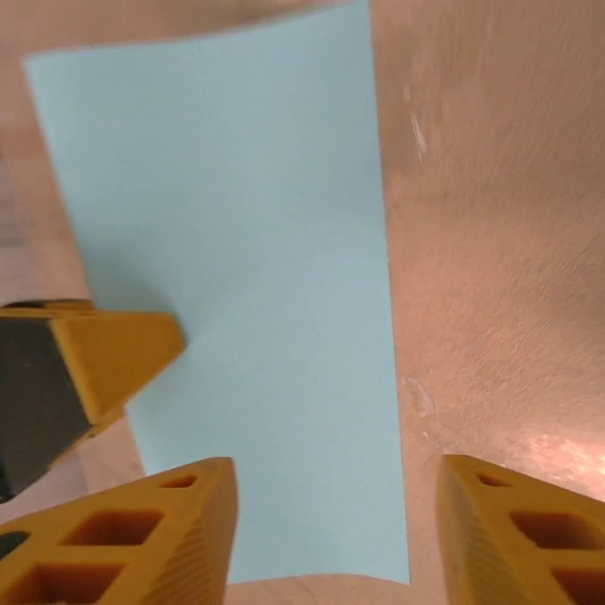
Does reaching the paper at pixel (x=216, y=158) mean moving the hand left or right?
left

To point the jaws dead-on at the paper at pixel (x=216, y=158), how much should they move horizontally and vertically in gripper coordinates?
left by 4.2 cm / up by 4.0 cm

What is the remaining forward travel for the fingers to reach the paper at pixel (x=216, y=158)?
10.3 cm

